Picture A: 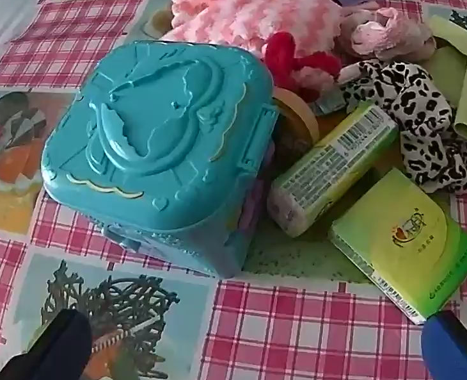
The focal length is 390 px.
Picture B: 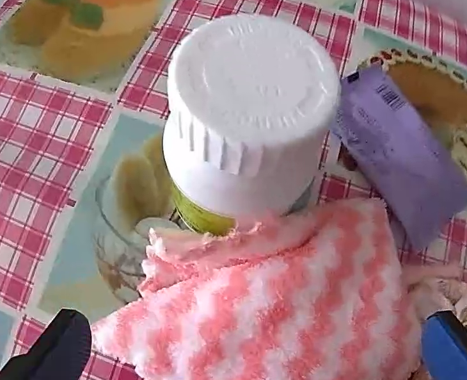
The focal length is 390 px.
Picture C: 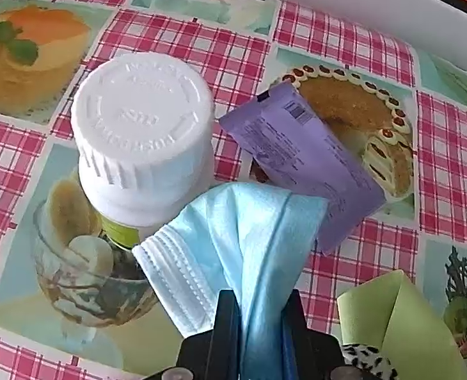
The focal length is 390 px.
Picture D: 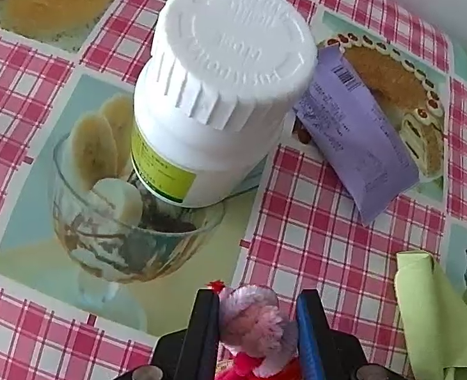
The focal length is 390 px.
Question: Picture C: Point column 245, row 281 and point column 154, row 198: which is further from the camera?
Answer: point column 154, row 198

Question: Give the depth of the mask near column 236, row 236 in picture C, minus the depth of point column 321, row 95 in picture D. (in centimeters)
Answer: -10.2 cm

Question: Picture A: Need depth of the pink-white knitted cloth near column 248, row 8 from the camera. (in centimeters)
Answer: roughly 22.5 cm

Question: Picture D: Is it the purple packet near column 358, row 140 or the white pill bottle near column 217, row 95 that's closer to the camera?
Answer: the white pill bottle

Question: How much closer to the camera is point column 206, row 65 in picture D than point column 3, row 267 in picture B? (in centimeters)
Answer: 7.2 cm

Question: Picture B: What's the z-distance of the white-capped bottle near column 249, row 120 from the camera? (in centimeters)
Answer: roughly 10.3 cm

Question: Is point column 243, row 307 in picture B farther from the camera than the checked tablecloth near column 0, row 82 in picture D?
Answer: nope

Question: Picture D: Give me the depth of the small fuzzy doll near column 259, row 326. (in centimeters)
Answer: roughly 11.7 cm

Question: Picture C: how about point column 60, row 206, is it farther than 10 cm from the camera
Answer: yep

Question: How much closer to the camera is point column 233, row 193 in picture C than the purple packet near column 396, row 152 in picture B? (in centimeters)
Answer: 7.3 cm

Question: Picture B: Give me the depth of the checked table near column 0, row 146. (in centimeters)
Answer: roughly 20.1 cm

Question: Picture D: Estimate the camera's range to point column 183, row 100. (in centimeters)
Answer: roughly 11.1 cm

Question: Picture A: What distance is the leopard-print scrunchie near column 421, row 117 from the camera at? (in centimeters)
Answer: roughly 18.3 cm

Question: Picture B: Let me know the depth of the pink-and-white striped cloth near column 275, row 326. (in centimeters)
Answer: roughly 13.4 cm

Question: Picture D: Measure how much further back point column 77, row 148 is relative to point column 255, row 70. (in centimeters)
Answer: roughly 8.2 cm

